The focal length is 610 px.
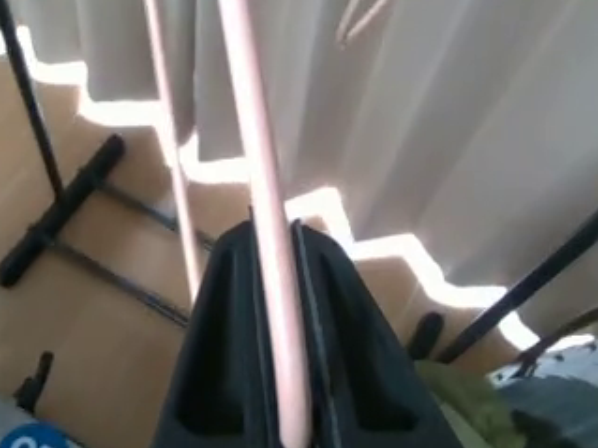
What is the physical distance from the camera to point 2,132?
1239 millimetres

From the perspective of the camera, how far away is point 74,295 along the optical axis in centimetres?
108.8

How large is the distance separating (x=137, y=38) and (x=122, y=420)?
675 millimetres

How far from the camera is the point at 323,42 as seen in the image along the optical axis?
36.63 inches

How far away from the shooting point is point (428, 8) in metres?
0.829

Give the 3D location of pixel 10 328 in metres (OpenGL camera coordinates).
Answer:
(-0.525, -0.190, -1.043)

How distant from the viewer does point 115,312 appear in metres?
1.085

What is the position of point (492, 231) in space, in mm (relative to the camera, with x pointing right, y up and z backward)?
(344, -16, -1147)

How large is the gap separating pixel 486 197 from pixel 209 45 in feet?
1.749

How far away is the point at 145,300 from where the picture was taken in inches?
43.16

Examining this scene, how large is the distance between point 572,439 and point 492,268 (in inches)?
13.95

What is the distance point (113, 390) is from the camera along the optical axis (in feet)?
3.347

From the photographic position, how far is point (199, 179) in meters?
1.236

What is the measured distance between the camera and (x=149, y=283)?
1.117m

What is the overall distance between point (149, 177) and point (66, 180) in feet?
0.545

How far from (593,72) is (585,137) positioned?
0.385 feet

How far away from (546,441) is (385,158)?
529 mm

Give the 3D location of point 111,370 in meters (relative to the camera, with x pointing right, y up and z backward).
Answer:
(-0.333, -0.259, -1.035)

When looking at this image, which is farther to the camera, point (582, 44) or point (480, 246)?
point (480, 246)

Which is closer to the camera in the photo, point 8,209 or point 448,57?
point 448,57
